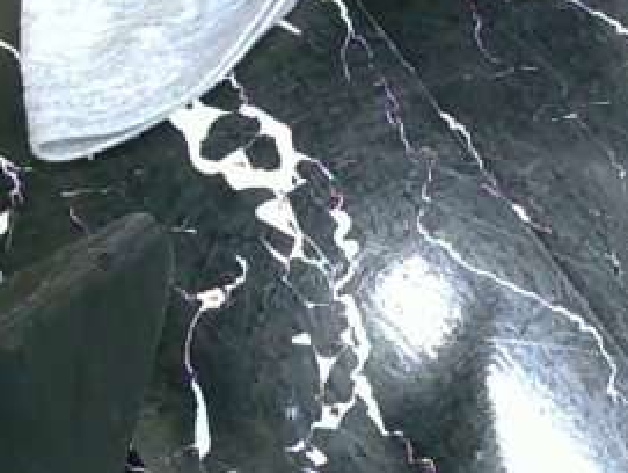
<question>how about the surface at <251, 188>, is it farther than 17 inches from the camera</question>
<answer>no</answer>
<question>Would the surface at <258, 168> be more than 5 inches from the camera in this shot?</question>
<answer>yes</answer>
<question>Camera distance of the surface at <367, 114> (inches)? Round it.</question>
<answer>10 inches</answer>
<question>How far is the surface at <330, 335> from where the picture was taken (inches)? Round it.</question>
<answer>10 inches</answer>
